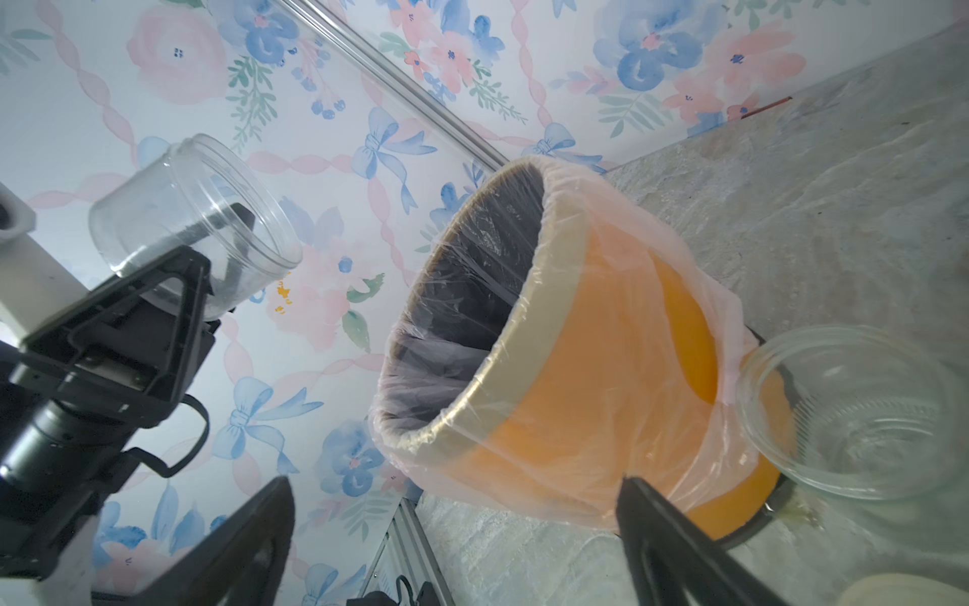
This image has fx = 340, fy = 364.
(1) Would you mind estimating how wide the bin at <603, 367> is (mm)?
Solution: 272
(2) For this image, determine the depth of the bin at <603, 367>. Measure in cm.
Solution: 17.8
